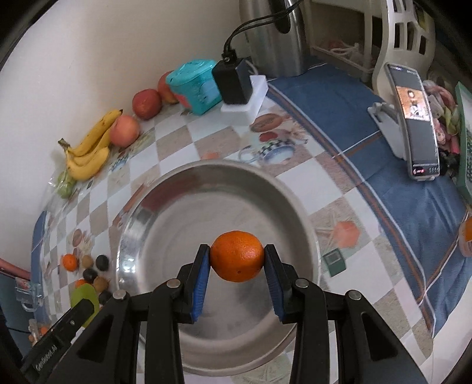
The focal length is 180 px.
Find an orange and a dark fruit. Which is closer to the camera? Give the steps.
Orange: pixel (236, 253), depth ≈ 10.6 cm
Dark fruit: pixel (89, 275), depth ≈ 20.9 cm
Comparison: 10.6 < 20.9
Closer: orange
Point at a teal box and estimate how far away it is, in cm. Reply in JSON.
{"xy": [192, 83], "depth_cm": 24.1}
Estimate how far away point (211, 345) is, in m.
0.149
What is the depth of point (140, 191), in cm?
26.4
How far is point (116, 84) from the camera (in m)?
0.310
